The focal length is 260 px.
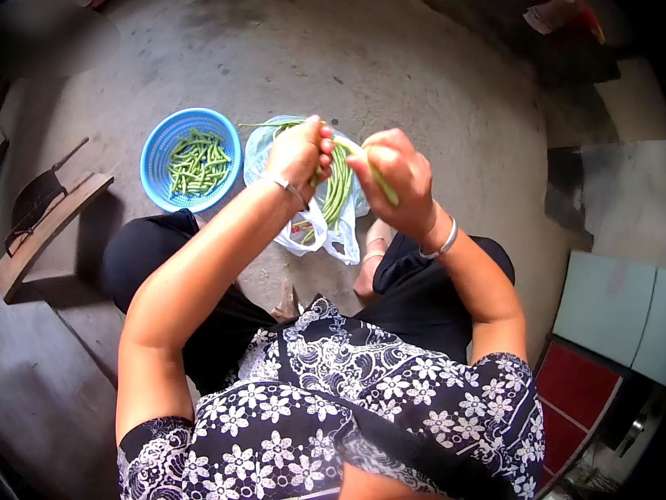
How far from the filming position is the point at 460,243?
0.272 metres

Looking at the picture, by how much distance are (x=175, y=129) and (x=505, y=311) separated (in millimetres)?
806

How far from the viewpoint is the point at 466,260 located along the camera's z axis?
0.273 meters

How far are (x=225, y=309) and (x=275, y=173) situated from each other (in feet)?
2.570

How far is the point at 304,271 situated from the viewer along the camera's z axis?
0.740 metres

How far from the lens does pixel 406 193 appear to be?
20.8cm

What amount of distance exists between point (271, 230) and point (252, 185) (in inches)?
1.83

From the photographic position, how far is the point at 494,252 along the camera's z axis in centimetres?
36.4

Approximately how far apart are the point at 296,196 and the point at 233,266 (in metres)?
0.088

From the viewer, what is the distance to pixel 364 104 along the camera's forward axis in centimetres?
70.9

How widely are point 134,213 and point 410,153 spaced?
73.4cm

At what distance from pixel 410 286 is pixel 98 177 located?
853mm

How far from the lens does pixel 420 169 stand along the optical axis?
0.694 ft

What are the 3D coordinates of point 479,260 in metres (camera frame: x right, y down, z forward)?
(0.179, 0.013, 0.274)

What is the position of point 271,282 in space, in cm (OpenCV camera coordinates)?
(-17.0, 9.2, 69.7)

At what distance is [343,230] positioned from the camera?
2.178 feet

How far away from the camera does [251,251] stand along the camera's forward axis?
0.232m

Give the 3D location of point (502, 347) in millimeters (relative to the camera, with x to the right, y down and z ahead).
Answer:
(220, 123, 257)
